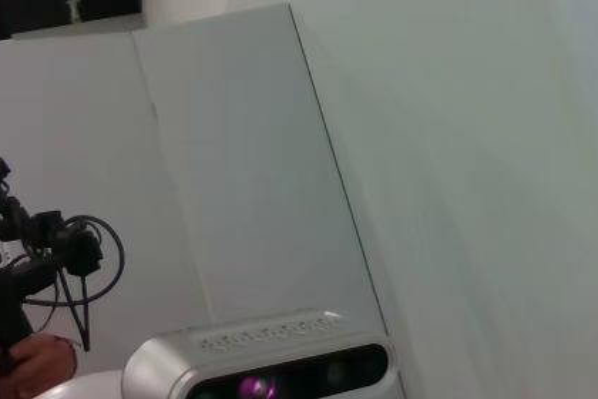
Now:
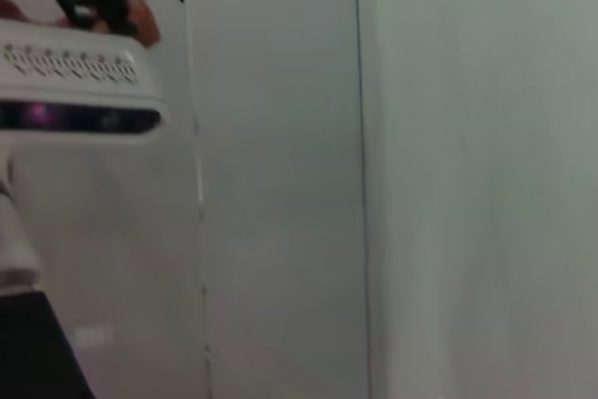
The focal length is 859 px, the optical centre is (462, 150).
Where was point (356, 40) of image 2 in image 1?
[361, 248]
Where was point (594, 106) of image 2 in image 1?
[578, 261]
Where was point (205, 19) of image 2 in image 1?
[220, 269]
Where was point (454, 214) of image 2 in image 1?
[490, 391]
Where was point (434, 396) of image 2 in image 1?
out of view
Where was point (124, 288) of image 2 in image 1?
out of view
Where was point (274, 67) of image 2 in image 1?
[292, 295]
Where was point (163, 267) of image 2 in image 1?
out of view
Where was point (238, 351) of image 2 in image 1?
out of view
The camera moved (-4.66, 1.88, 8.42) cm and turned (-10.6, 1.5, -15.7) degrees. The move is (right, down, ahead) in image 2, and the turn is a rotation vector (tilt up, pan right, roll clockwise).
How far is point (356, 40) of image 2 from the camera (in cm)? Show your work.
In image 1: (361, 248)
Lens distortion: small
With the camera's turn undone = (361, 248) rotated by (10.6, -1.5, 15.7) degrees = (337, 56)
Disparity in x = 337 - 356 = -19 px
Pixels from centre = 337 - 462 = -125 px
Depth = (focal length × move right - pixels from centre × move ahead) / disparity = (859 × (-4.66) - (-125) × 8.42) / (-19) = (-4002.94 - (-1052.5)) / (-19) = -2950.44 / (-19) = 155.3 cm
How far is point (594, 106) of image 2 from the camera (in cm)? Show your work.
In image 1: (578, 261)
Lens distortion: small
With the camera's turn undone = (578, 261) rotated by (10.6, -1.5, 15.7) degrees = (542, 127)
Disparity in x = 542 - 594 = -52 px
Pixels from centre = 542 - 462 = 80 px
Depth = (focal length × move right - pixels from centre × move ahead) / disparity = (859 × (-4.66) - 80 × 8.42) / (-52) = (-4002.94 - 673.6) / (-52) = -4676.54 / (-52) = 89.9 cm
